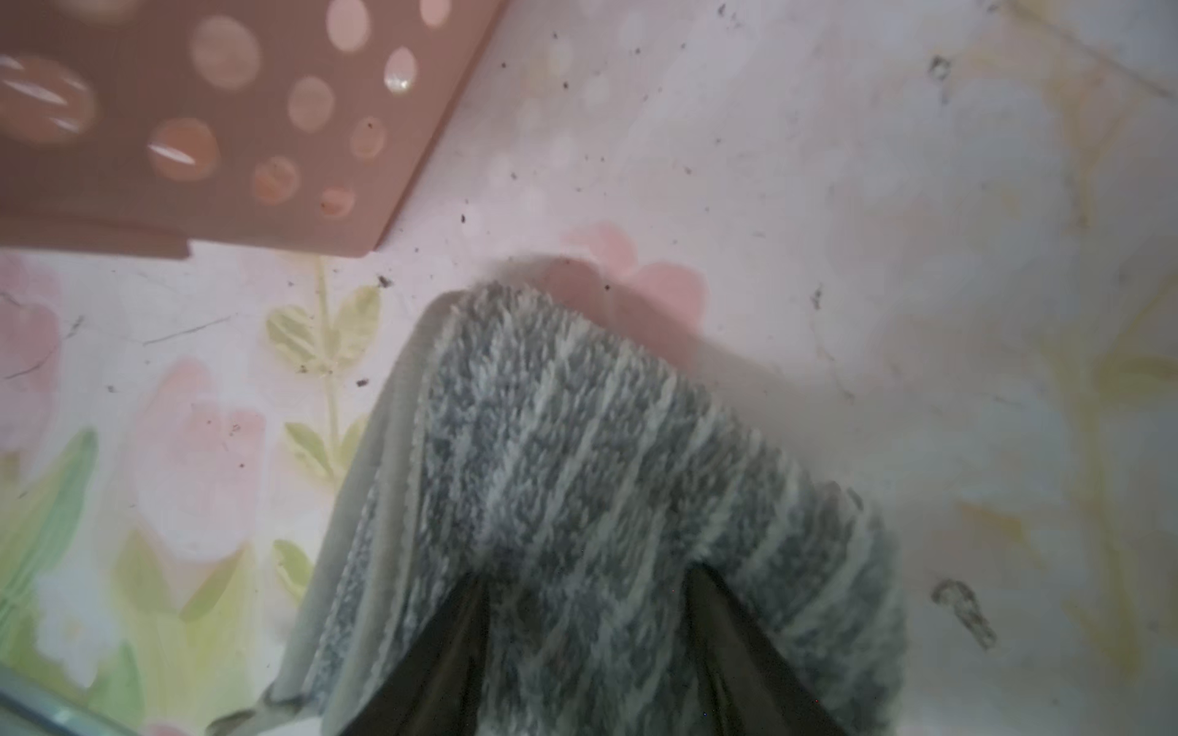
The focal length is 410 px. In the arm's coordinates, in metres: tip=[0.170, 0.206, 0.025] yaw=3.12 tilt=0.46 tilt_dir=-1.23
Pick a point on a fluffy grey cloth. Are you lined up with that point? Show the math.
Fluffy grey cloth: pixel (550, 466)
Going straight down, the gripper lands at: (586, 594)
Offset right in the image ≈ -0.007 m
Offset up in the image ≈ 0.030 m
Image right, in the arm's axes = (cos(yaw), sin(yaw)) = (cos(3.12), sin(3.12)) = (-1.000, 0.022)
Image up, in the arm's axes = (-sin(yaw), cos(yaw)) = (-0.022, -1.000)
Move = offset right × image right + offset up × image up = -0.007 × (-1.000, 0.022) + 0.030 × (-0.022, -1.000) = (0.006, -0.030) m
New position = tip + move = (0.170, 0.206) + (0.006, -0.030) = (0.176, 0.176) m
Distance to move = √(0.006² + (-0.030)²) = 0.031 m
Lined up (within 0.02 m)? 0.031 ≥ 0.02, so no
